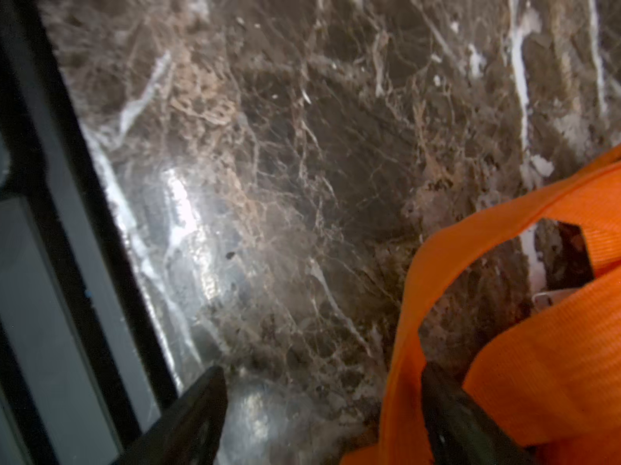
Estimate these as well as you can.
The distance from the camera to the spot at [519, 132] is 4.5 inches.
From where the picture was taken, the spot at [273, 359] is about 4.3 inches away.
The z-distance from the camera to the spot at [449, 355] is 4.5 inches.
